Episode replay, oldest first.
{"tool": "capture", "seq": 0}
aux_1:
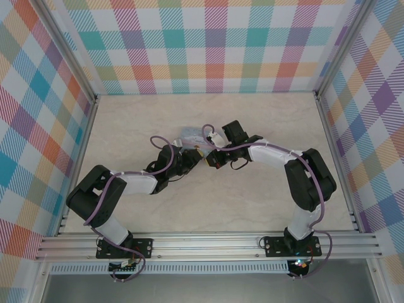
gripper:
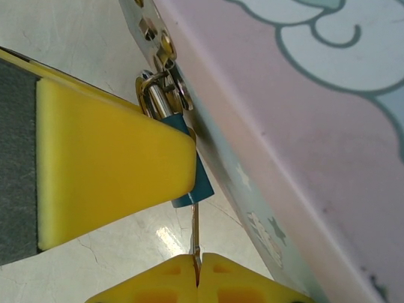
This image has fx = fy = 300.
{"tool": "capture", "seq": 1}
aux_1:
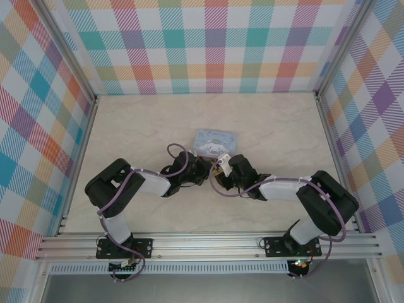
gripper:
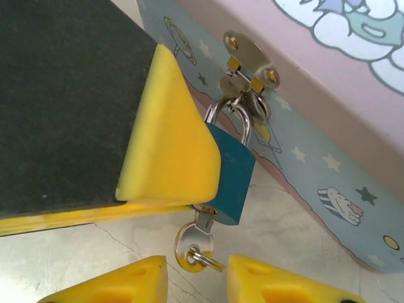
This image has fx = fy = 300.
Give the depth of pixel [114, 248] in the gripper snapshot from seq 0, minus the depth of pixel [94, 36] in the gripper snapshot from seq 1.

150 millimeters

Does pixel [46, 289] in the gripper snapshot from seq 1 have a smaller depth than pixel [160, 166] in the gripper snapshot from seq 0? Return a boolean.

false

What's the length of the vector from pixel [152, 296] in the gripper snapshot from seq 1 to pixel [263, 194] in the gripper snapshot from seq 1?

77 millimeters

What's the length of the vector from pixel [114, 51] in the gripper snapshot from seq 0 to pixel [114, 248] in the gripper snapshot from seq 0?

151 millimeters

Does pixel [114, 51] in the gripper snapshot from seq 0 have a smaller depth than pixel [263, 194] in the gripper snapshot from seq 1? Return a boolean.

false

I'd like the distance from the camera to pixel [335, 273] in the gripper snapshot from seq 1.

119 millimeters

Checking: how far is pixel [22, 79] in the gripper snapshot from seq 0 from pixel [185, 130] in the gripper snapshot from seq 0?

43 millimeters

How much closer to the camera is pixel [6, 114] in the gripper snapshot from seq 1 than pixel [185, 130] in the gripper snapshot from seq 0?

43 millimeters

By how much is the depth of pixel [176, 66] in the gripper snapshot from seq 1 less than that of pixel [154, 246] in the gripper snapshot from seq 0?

126 millimeters

